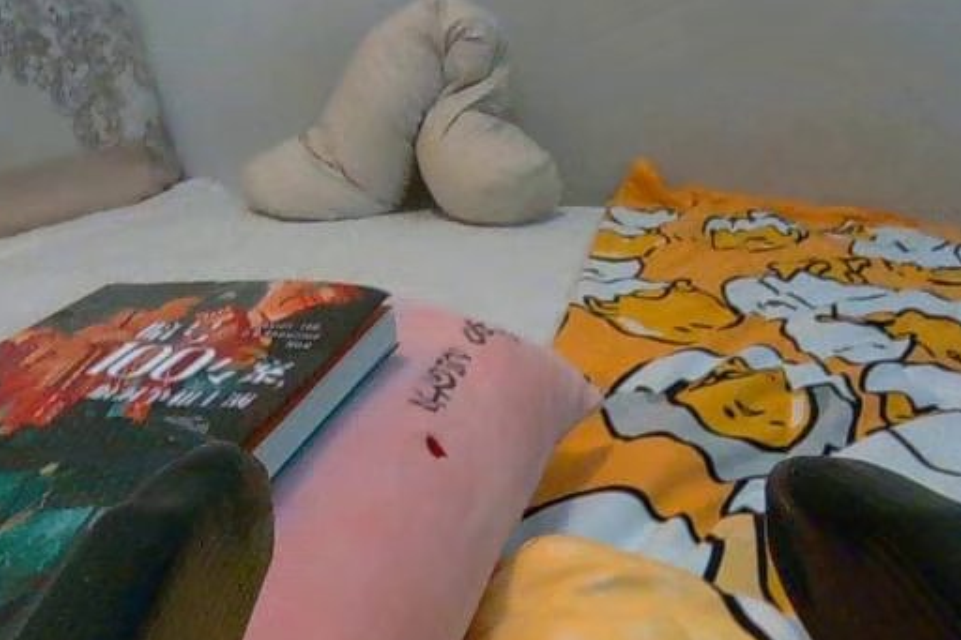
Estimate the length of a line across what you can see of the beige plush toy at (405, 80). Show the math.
True size: about 26.1 cm
Opposite edges: (402, 199), (407, 6)
Size in the image = sqrt((407 - 402)^2 + (199 - 6)^2) = 193 px
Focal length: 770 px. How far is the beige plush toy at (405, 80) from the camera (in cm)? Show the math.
Depth = focal length * true size / size in the image = 770 * 26.1 / 193 = 104.1 cm
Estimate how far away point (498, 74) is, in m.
1.07
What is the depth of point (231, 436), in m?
0.22
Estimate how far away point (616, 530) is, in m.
0.39
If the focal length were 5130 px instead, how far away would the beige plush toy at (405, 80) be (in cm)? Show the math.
Depth = focal length * true size / size in the image = 5130 * 26.1 / 193 = 693.7 cm
